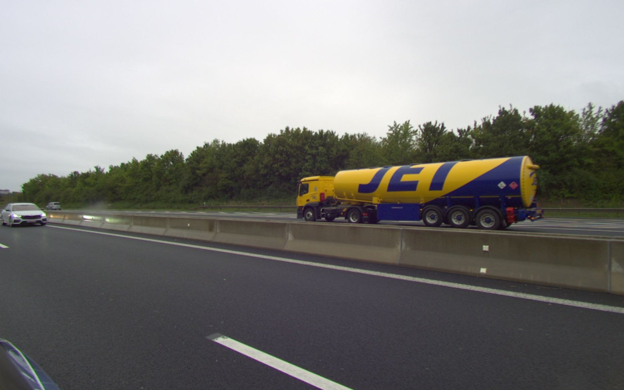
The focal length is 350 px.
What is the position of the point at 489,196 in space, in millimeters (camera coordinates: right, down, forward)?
(8135, 70, 16075)

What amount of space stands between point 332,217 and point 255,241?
38.1 feet

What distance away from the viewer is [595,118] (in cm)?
3557

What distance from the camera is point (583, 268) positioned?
5.65 metres

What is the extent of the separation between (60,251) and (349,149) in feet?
148

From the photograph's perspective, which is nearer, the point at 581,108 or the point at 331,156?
the point at 581,108

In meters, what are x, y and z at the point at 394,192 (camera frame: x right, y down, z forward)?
(4.57, -0.12, 19.38)

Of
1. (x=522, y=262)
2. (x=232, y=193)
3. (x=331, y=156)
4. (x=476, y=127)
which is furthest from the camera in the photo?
(x=232, y=193)

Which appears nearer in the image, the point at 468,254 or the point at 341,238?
the point at 468,254

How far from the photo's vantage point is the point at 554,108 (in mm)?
38958

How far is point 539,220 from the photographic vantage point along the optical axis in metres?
14.7

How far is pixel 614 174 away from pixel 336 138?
108 ft

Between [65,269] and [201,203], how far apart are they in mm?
57604

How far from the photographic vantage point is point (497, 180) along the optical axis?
1571cm

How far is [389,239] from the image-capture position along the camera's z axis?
25.9ft

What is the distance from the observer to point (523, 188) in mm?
15086

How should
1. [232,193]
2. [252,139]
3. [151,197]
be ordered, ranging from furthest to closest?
[151,197] → [252,139] → [232,193]

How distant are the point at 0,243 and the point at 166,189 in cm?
5970

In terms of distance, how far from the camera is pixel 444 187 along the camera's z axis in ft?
56.8

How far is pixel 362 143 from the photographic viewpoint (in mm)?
53157

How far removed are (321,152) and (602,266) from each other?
4677 centimetres

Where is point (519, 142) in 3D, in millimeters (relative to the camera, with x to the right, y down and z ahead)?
(22315, -5475, 37841)
